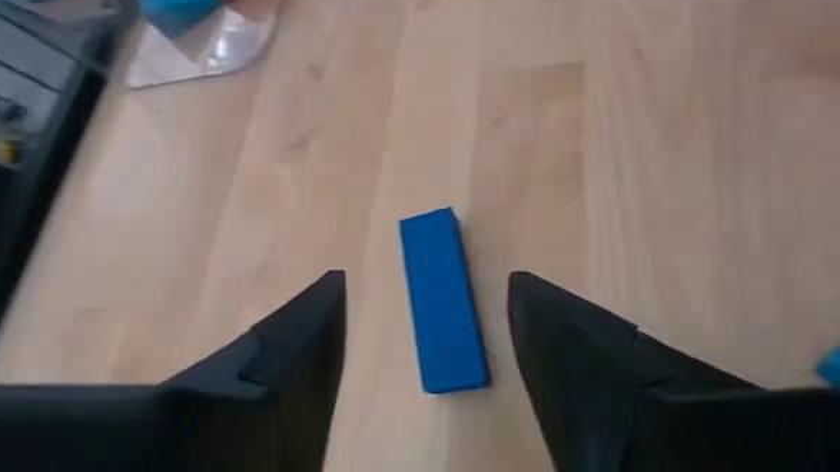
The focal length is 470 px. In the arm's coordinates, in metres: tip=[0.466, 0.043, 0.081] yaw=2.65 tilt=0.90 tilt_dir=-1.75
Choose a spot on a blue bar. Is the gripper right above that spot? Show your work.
Blue bar: at (440, 301)
Where the gripper would land: (485, 358)
Offset right in the image ≈ -0.016 m
Offset up in the image ≈ 0.023 m
Image right, in the arm's axes = (cos(yaw), sin(yaw)) = (cos(2.65), sin(2.65)) = (-0.882, 0.472)
Image up, in the arm's axes = (-sin(yaw), cos(yaw)) = (-0.472, -0.882)
Move = offset right * image right + offset up * image up = -0.016 * (-0.882, 0.472) + 0.023 * (-0.472, -0.882) = (0.003, -0.028) m
Goal = tip + move = (0.466, 0.043) + (0.003, -0.028) = (0.469, 0.015) m
Length of the move = sqrt(0.003^2 + (-0.028)^2) = 0.028 m
Lined up (within 0.02 m)? 0.028 >= 0.02, so no
